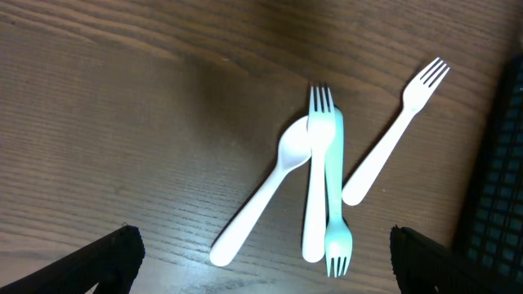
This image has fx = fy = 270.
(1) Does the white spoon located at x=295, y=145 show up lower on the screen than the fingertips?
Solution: no
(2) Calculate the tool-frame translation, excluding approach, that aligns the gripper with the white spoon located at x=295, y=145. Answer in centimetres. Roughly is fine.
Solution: right by 3 centimetres; down by 3 centimetres
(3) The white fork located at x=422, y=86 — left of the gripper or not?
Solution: no
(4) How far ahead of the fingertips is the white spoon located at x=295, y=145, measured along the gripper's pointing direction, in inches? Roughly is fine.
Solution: ~6 inches
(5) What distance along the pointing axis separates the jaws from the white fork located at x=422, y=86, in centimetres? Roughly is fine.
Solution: ~18 centimetres
